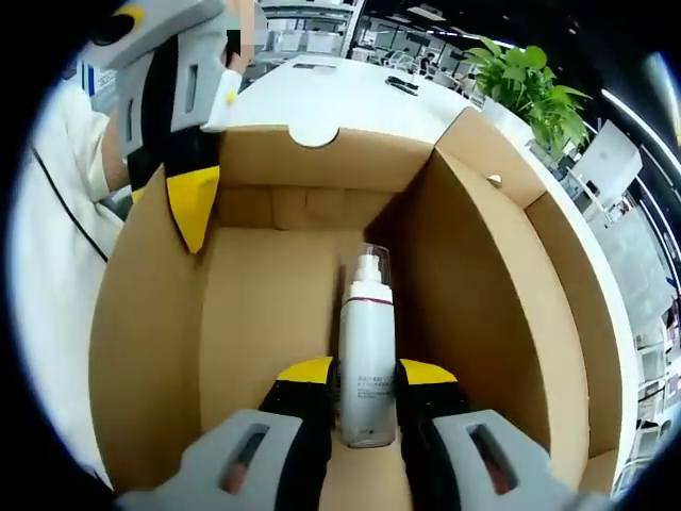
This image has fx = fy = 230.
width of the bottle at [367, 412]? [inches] about 1.2 in
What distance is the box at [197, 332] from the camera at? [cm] about 11.2 cm
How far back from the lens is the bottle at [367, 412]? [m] about 0.090 m
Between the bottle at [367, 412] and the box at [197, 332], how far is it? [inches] about 4.5 in
